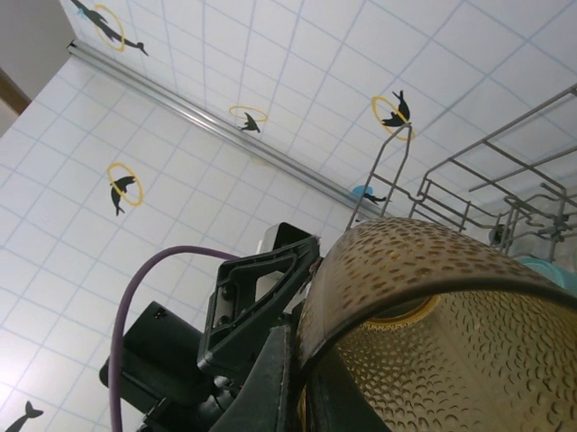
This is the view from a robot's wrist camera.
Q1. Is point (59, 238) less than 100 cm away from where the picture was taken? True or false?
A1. true

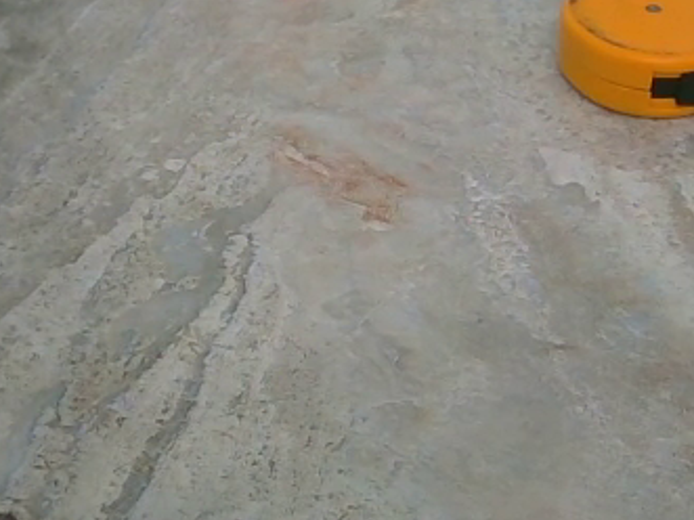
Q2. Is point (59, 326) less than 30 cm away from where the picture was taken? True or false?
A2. true

